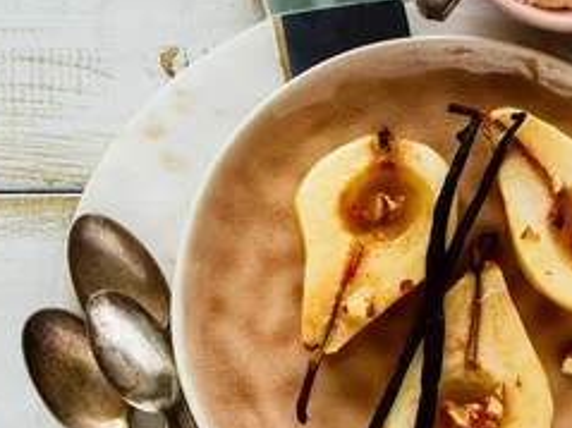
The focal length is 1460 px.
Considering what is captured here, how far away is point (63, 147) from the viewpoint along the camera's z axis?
909 mm

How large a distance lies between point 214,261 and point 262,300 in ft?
0.12

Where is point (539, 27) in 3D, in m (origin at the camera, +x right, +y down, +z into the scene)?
(0.14, -0.11, 0.83)

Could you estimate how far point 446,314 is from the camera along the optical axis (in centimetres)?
82

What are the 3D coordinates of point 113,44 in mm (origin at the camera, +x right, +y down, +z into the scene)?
(-108, -106, 911)

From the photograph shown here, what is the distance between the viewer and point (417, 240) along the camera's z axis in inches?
32.1

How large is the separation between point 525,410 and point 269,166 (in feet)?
0.67

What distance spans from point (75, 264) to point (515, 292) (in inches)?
10.2

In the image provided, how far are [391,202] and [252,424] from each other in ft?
0.52

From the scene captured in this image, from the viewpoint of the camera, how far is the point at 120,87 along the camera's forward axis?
91cm

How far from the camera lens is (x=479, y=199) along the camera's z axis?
2.63 feet

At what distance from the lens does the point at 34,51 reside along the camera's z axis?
909mm

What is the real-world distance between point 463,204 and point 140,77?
0.73ft

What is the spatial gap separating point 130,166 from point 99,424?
0.16 meters

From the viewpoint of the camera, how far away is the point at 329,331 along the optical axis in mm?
810

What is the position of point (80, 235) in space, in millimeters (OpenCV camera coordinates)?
(-122, 13, 861)

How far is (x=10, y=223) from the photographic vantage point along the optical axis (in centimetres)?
90

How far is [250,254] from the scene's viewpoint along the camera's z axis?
2.83 feet
